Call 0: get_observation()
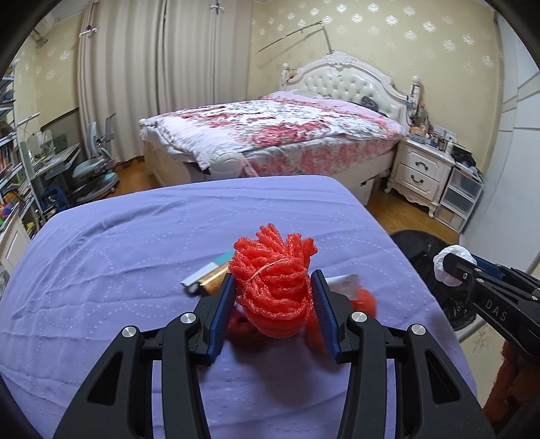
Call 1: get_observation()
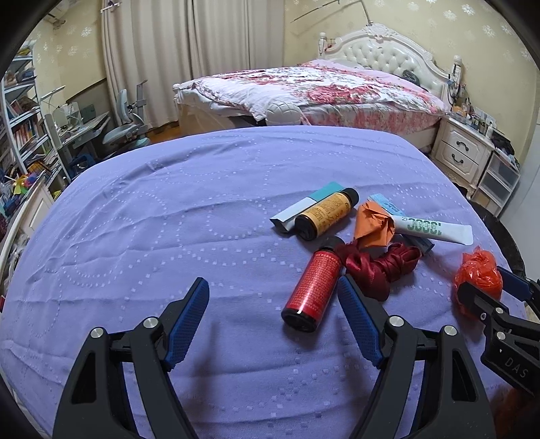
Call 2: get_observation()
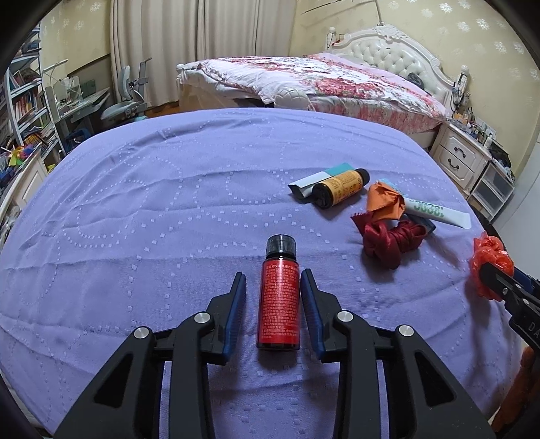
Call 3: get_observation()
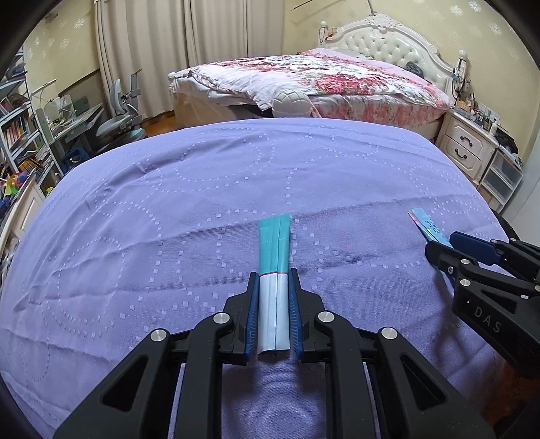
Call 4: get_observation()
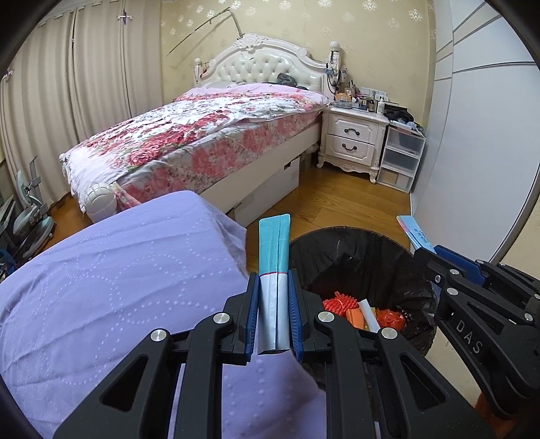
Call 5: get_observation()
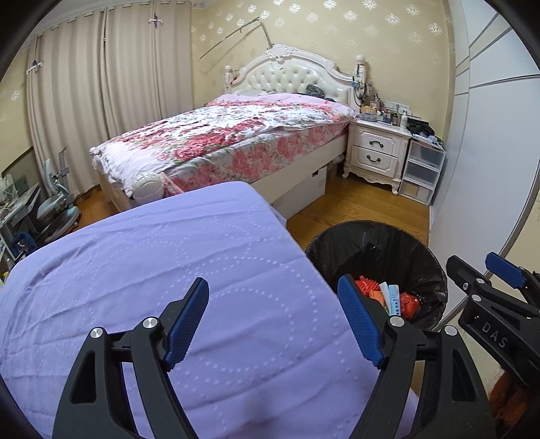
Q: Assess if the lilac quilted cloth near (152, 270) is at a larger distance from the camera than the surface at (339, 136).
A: No
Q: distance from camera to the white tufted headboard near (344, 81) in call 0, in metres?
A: 1.793 metres
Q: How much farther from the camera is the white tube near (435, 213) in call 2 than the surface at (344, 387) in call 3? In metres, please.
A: 0.107 metres
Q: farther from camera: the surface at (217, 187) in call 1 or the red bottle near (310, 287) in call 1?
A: The surface at (217, 187) in call 1
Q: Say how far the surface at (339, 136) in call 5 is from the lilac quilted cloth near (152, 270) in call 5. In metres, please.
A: 1.587 metres
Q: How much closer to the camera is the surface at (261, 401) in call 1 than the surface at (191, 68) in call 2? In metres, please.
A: 1.017 metres
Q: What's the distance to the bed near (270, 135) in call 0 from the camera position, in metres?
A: 0.690 metres
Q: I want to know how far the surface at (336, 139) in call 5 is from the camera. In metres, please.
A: 1.426 metres
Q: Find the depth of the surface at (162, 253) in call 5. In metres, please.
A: 0.249 metres
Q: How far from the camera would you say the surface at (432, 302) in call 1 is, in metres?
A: 0.119 metres
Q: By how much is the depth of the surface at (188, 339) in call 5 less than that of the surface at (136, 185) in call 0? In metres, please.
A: 1.715 metres
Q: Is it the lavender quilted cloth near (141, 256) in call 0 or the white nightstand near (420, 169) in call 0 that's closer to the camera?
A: The lavender quilted cloth
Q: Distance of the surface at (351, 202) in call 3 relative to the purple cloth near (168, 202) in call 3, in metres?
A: 0.167 metres
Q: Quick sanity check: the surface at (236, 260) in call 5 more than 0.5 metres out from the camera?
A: No
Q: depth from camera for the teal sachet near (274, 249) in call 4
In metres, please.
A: 0.127 metres
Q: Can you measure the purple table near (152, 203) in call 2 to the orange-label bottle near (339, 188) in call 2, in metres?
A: 0.170 metres
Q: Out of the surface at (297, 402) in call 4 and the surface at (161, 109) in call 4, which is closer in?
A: The surface at (297, 402) in call 4
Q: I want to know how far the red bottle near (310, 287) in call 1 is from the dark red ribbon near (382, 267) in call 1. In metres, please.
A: 0.055 metres
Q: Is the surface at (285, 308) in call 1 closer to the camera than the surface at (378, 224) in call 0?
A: Yes
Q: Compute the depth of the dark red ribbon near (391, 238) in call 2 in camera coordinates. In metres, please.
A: 0.128 metres
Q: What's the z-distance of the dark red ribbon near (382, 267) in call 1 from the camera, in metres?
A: 0.128 metres
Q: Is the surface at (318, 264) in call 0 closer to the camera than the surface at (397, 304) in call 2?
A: No
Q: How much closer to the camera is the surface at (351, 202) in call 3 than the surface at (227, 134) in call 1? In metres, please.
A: 0.159 metres
